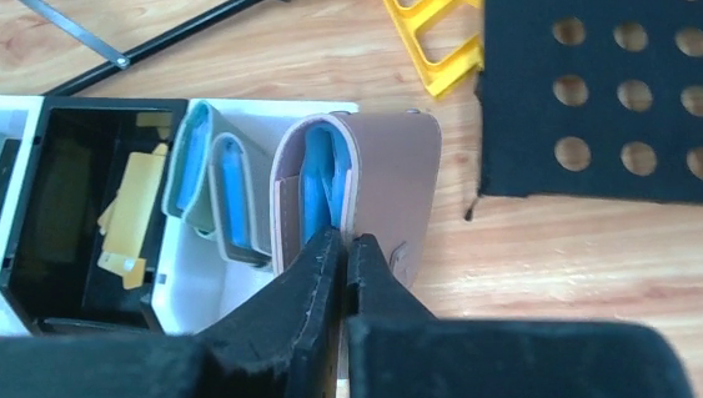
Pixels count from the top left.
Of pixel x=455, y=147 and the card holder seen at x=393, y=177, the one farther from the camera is pixel x=455, y=147.
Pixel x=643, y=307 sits 0.354 m from the camera.
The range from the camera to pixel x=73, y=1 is 0.519 m.
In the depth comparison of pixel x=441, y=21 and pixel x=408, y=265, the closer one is pixel x=408, y=265.
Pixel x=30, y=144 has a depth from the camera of 0.395 m.
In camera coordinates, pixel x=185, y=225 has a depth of 0.359 m.
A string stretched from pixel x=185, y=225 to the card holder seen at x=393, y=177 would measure 0.235 m.
